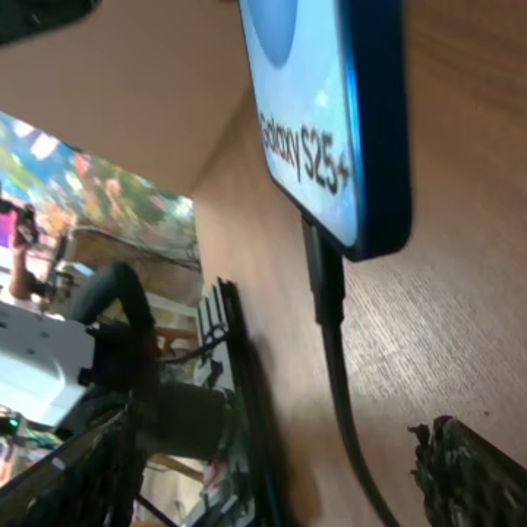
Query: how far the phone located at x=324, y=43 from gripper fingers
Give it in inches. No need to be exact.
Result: Approx. 3 inches.
